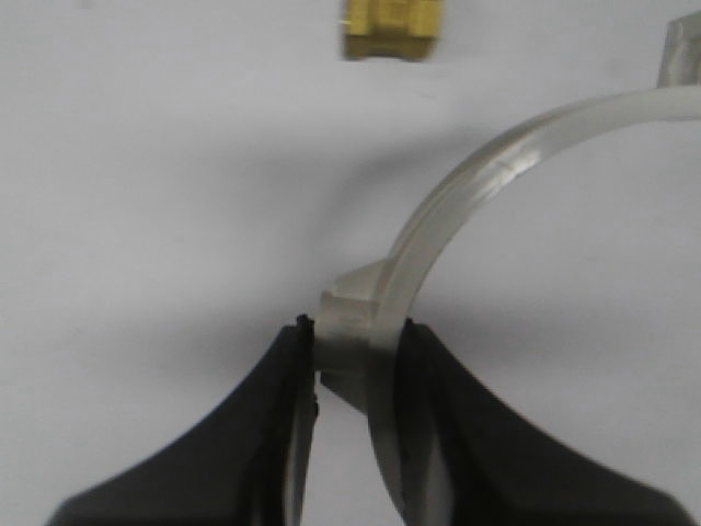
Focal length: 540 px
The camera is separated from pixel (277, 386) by 4 inches.
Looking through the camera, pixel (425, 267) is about 4 inches away.
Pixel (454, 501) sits 3 inches from the camera.
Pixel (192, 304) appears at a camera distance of 9 inches.
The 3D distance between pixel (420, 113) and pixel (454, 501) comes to 7 inches.
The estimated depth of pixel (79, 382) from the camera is 8 inches.
